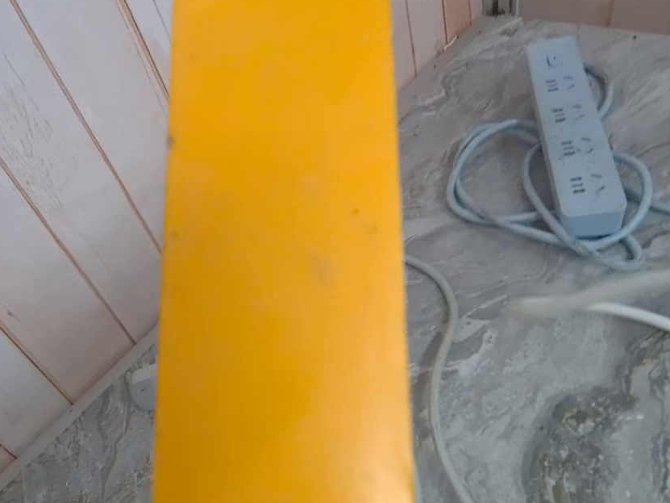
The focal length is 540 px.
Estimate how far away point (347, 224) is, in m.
0.060
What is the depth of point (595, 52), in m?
0.568
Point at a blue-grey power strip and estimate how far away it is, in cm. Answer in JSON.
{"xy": [574, 140], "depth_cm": 44.0}
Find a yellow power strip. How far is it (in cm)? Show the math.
Location: (280, 215)
Edge pixels: (161, 289), (404, 289)
Size in the image = 404 - 161 = 243 px
Physical size: about 2.7 cm
Depth = focal length * physical size / size in the image = 540 * 2.7 / 243 = 6.0 cm
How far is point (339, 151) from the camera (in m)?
0.062
